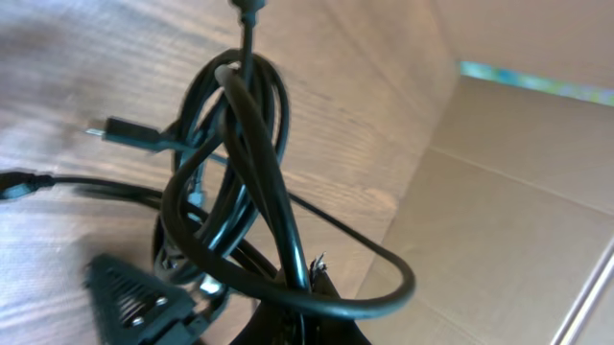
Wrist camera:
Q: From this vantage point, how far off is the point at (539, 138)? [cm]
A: I'd say 72cm.
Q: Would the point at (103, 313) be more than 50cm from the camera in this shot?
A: No
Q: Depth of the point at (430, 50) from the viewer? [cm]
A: About 64cm.
